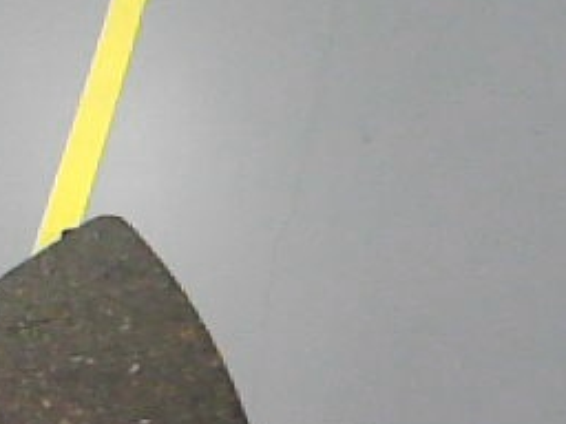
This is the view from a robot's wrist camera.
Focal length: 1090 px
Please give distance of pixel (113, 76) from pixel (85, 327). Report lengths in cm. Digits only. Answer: 142.3
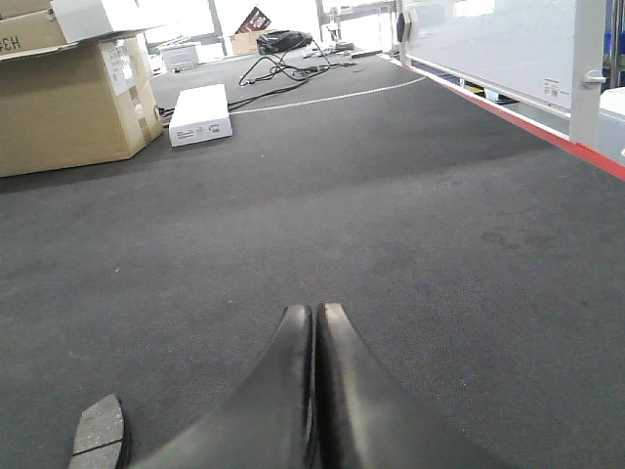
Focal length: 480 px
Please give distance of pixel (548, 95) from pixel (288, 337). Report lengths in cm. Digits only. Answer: 87.0
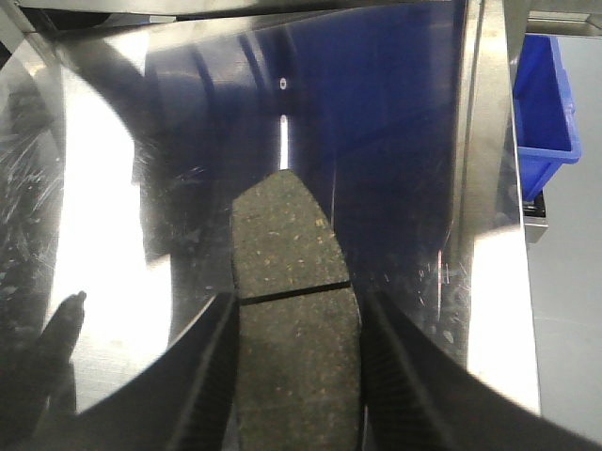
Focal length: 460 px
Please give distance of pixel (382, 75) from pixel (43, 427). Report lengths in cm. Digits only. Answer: 39.5
